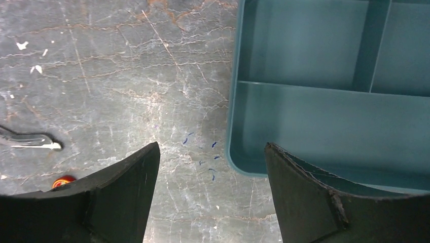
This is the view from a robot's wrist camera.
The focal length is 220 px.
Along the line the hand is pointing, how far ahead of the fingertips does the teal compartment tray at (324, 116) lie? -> The teal compartment tray at (324, 116): 4.8 cm.
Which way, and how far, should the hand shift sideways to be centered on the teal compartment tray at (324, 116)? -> Close to 10.2 cm to the right.
